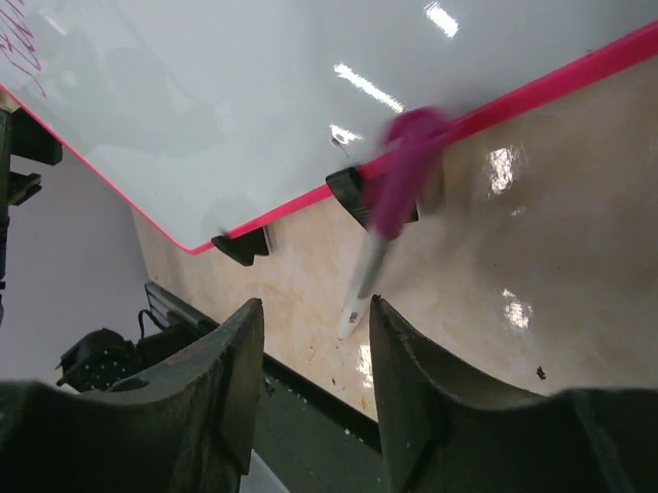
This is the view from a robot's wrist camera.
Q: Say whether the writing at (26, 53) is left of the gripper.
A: Yes.
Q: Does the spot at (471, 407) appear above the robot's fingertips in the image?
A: No.
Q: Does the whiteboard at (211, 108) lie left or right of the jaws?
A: left
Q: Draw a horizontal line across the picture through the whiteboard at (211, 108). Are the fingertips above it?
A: No.
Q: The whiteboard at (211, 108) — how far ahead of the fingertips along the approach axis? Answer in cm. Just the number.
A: 8.0
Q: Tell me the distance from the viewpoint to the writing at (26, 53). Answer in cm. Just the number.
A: 23.2
